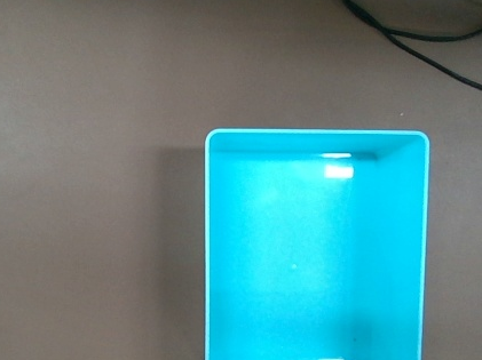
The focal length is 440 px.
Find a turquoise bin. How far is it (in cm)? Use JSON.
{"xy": [317, 216], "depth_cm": 57.0}
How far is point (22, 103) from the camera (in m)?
0.54
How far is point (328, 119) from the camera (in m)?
0.56
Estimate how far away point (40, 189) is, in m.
0.55
